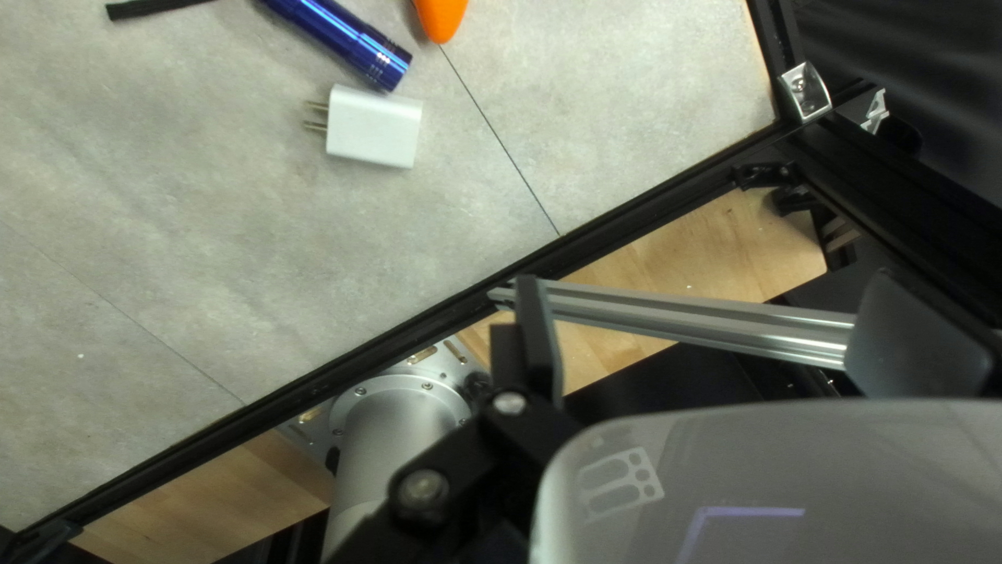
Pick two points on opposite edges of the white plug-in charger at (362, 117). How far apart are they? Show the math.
Real size ≈ 4.2 cm
Opposite edges: (356, 159), (367, 92)
Size in the image = √((367 - 356)² + (159 - 92)²) = 68 px
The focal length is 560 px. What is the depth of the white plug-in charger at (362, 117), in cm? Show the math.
Depth = focal length · real size / size in the image = 560 · 4.2 / 68 = 34.6 cm
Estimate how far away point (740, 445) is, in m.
0.077
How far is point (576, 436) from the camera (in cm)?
8.4
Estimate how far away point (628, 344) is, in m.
0.474
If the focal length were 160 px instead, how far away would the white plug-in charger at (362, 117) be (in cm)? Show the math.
Depth = focal length · real size / size in the image = 160 · 4.2 / 68 = 9.9 cm
